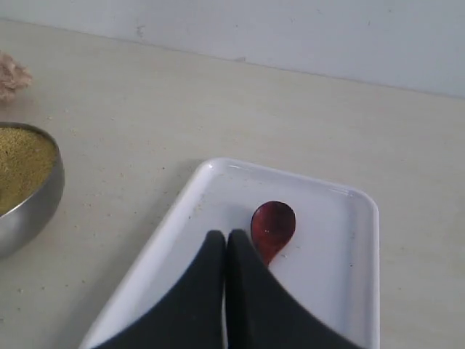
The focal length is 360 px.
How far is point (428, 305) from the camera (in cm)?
28.9
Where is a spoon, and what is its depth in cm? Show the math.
Pixel: (273, 219)
Opposite edges: (253, 215), (286, 243)
Span in pixels = √((286 − 253)² + (243 − 215)²) = 43 px
Physical span ≈ 4.2 cm
Distance = focal length × physical span / span in pixels = 360 × 4.2 / 43 = 35.2 cm
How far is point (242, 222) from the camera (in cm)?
35.3
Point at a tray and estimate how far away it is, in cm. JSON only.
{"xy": [327, 267], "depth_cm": 31.3}
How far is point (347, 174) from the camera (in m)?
0.421
